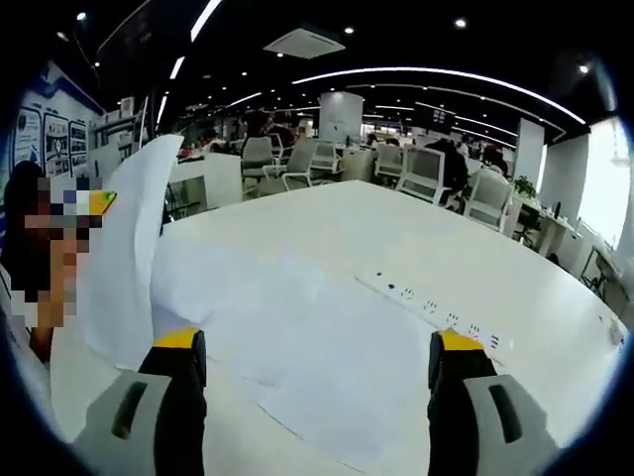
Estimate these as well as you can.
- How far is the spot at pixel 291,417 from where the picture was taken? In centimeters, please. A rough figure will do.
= 14
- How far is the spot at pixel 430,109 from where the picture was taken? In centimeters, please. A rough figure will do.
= 197
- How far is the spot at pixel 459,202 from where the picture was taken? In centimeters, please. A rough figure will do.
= 188
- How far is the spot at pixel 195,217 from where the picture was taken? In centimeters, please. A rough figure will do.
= 52
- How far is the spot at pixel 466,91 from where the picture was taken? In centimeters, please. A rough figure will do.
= 290
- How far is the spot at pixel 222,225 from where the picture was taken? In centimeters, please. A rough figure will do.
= 48
